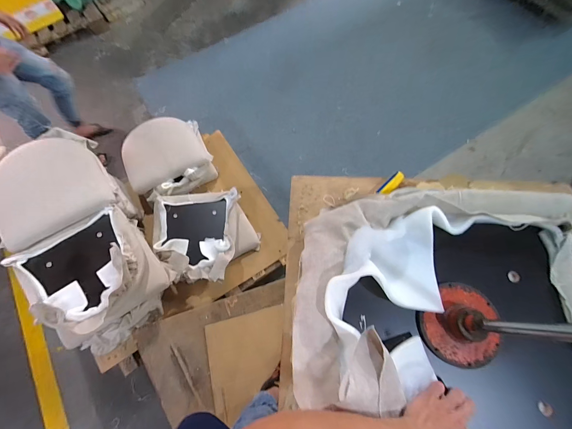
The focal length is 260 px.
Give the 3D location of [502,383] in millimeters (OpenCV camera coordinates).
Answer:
(473, 367, 552)

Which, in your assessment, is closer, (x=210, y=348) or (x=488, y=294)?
(x=488, y=294)

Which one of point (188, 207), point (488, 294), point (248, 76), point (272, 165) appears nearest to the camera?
point (488, 294)

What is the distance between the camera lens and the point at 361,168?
5.963 feet

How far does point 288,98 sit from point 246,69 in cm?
48.1

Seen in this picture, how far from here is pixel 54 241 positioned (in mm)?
1157

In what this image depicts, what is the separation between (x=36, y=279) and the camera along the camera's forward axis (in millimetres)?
1094

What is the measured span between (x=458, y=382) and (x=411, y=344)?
0.358m

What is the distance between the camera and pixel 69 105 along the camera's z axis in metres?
1.622

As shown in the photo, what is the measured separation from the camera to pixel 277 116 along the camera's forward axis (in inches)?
81.69

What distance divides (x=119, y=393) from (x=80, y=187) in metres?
1.098

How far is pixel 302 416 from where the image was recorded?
307 mm

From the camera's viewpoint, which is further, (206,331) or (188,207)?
(188,207)

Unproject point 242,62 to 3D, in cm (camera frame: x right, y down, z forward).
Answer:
(-36.8, -129.5, 225.0)

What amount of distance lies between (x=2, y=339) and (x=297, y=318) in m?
2.072

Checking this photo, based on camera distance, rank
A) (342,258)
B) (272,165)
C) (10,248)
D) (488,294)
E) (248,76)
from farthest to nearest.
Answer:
(248,76) → (272,165) → (10,248) → (488,294) → (342,258)

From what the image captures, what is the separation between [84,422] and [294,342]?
164.4 cm

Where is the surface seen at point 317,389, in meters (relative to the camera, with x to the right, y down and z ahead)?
(0.053, 0.290, 0.432)

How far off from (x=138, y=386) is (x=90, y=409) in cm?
25.8

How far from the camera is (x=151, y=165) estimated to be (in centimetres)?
155.4

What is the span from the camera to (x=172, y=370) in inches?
47.98

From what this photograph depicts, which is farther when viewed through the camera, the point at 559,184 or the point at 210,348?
the point at 210,348

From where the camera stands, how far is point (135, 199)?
5.487 feet
